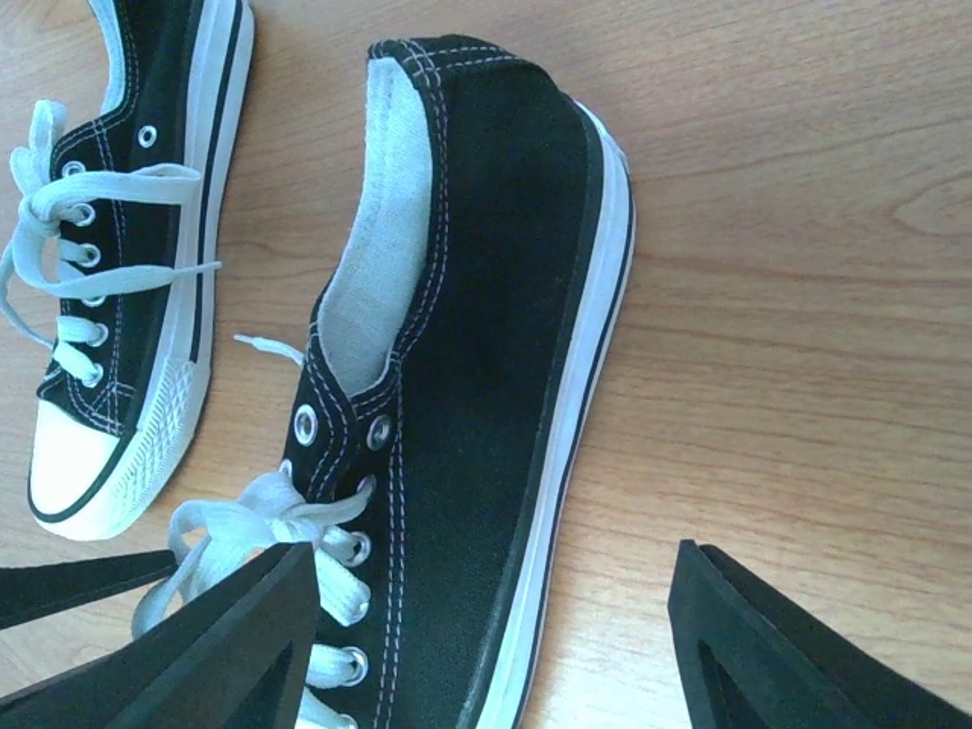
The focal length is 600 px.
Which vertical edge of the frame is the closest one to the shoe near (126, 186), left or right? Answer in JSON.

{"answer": "left"}

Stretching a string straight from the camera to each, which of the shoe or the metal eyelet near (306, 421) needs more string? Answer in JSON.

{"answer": "the shoe"}

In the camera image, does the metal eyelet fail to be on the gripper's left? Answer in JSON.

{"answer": "no"}

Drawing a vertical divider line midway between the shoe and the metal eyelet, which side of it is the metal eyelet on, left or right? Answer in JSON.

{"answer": "right"}

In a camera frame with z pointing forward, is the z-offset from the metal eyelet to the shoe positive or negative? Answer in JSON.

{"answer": "positive"}

